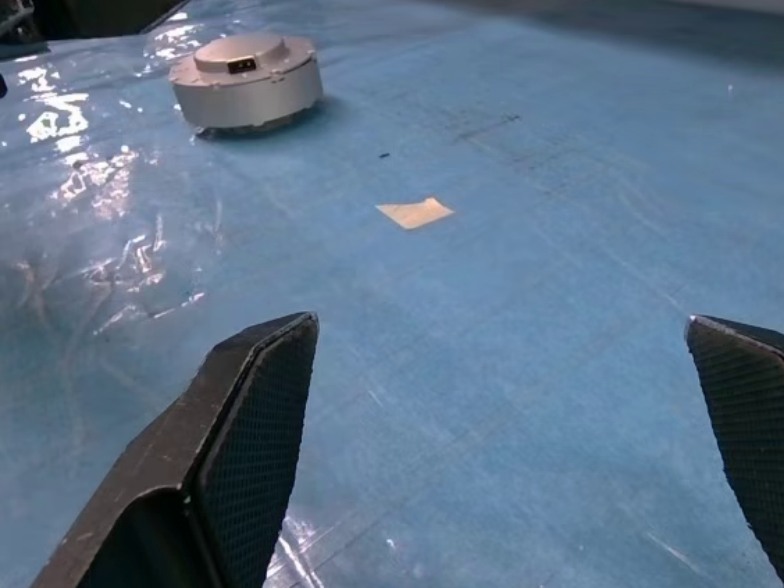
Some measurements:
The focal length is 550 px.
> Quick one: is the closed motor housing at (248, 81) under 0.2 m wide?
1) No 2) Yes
2) Yes
